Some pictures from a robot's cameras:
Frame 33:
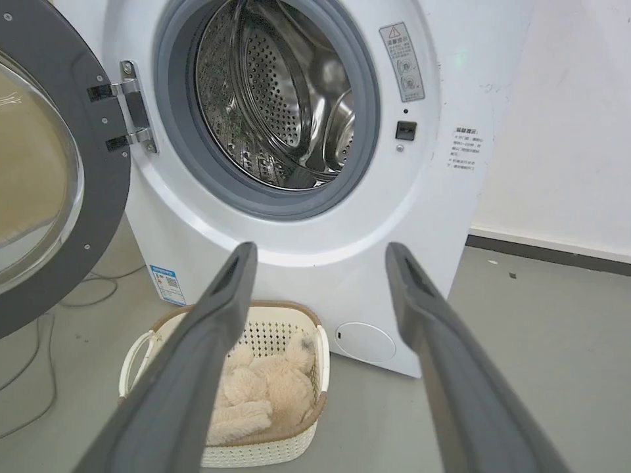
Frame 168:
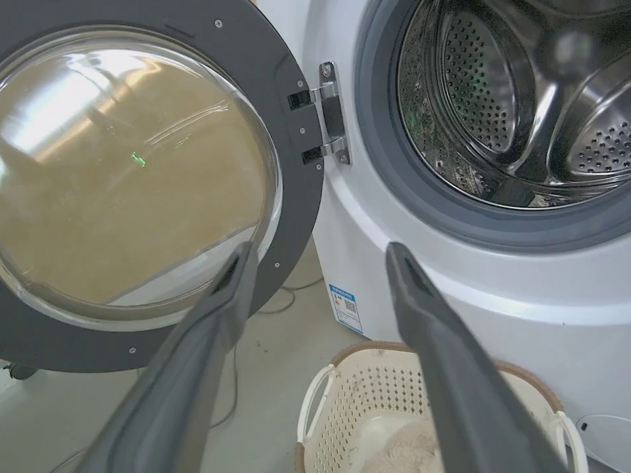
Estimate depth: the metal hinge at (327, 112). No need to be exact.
44 centimeters from the camera.
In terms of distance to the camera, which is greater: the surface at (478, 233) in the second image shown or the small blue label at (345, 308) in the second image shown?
I'd go with the small blue label at (345, 308) in the second image shown.
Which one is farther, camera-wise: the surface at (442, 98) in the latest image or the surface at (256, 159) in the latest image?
It would be the surface at (442, 98) in the latest image.
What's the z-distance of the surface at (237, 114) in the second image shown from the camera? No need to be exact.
Roughly 36 centimeters from the viewpoint.
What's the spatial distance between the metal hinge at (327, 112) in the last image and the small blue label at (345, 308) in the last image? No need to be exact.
Best guess: 40 centimeters.
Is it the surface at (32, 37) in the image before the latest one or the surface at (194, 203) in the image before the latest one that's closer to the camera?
The surface at (32, 37) in the image before the latest one, I think.
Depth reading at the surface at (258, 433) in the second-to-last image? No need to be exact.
43 centimeters, roughly.
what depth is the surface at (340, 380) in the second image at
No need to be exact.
The surface at (340, 380) in the second image sits about 50 centimeters away.
